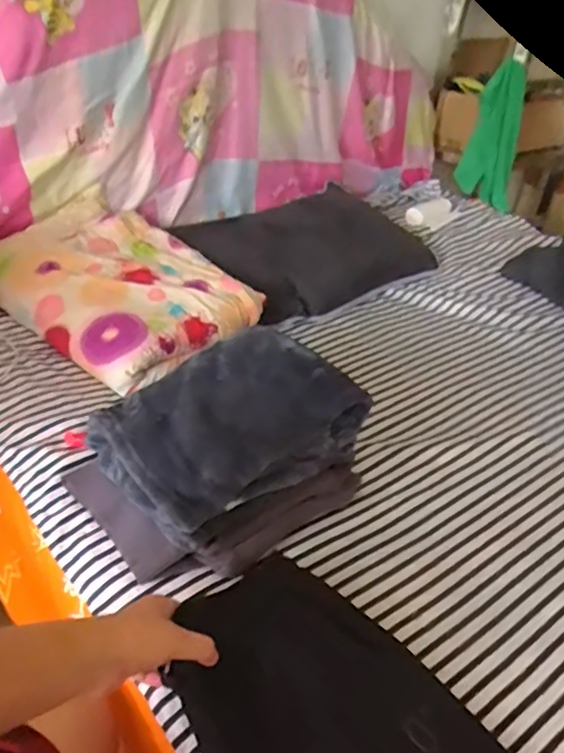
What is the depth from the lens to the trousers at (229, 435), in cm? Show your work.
Edges: (126, 494), (347, 375)
Actual span across the view ≈ 33.0 cm
Span in pixels = √((347 − 126)² + (494 − 375)²) = 251 px
Focal length ≈ 600 px
Depth = focal length × actual span ÷ span in pixels = 600 × 33.0 ÷ 251 = 78.9 cm
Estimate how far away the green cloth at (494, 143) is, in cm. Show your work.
Edges: (510, 56), (489, 205)
Actual span across the view ≈ 42.0 cm
Span in pixels = √((510 − 489)² + (205 − 56)²) = 150 px
Depth = focal length × actual span ÷ span in pixels = 600 × 42.0 ÷ 150 = 168.0 cm
